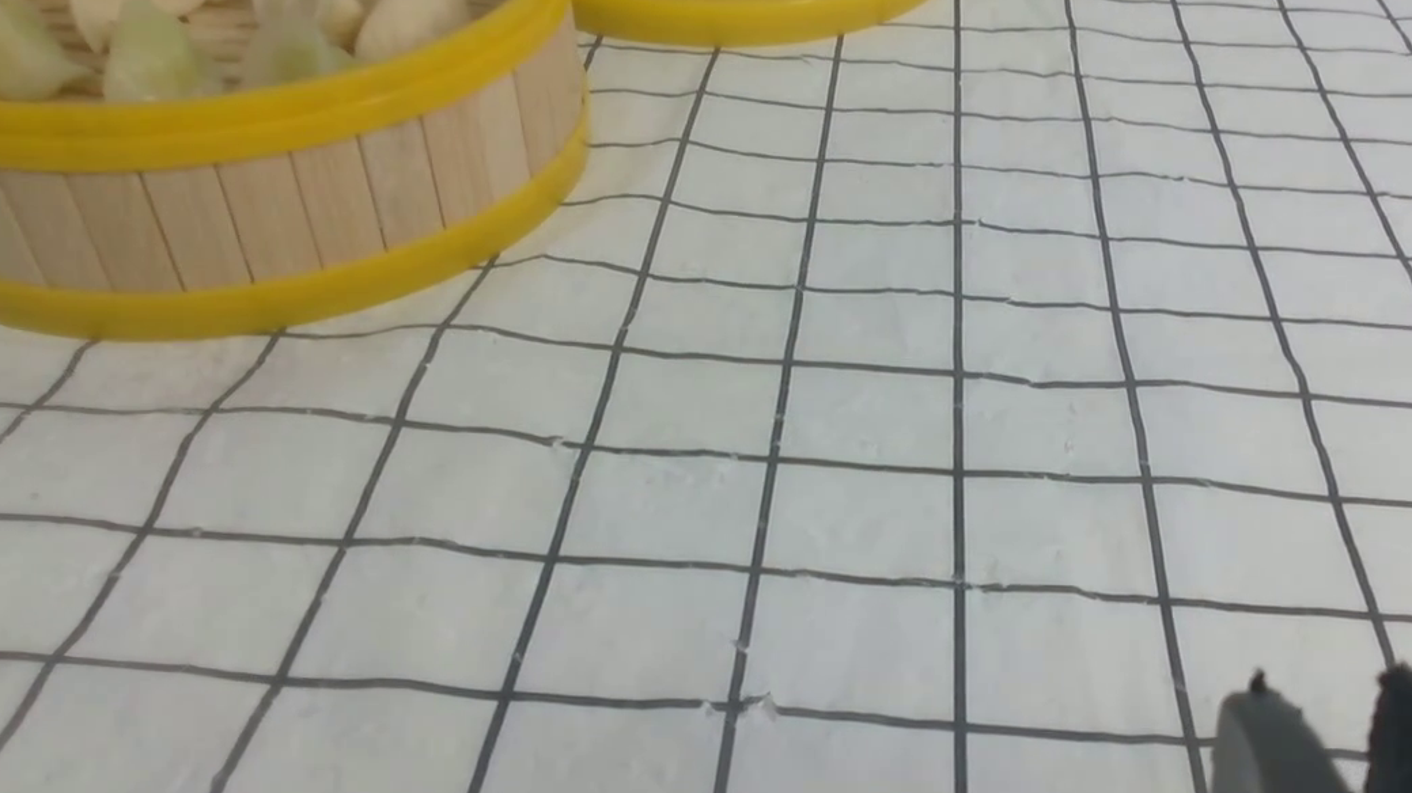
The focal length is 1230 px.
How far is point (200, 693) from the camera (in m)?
0.260
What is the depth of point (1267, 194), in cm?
42.6
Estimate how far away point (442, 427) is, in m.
0.323
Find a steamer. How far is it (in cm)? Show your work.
Position in the image: (269, 194)
Endpoints: (251, 91), (299, 322)
Apparent size = √((299 − 251)² + (322 − 91)²) = 236 px
Real size ≈ 6.5 cm
Depth = focal length × real size ÷ apparent size = 1230 × 6.5 ÷ 236 = 33.9 cm
